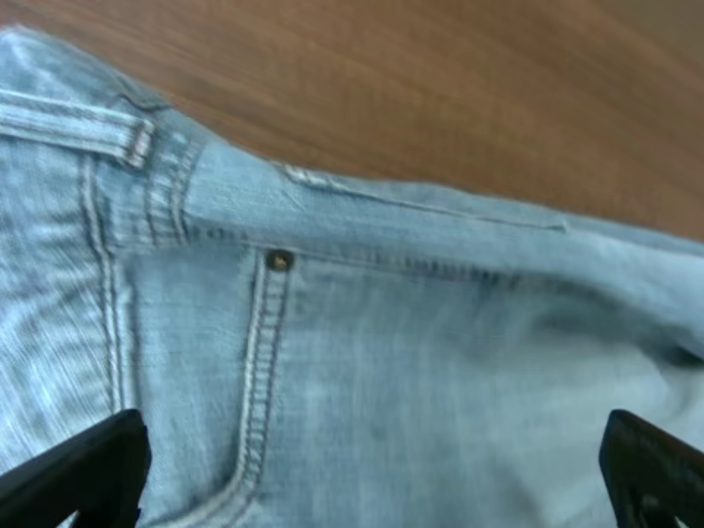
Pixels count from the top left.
| gripper lateral delta to the metal rivet | 4.8 centimeters to the left. |
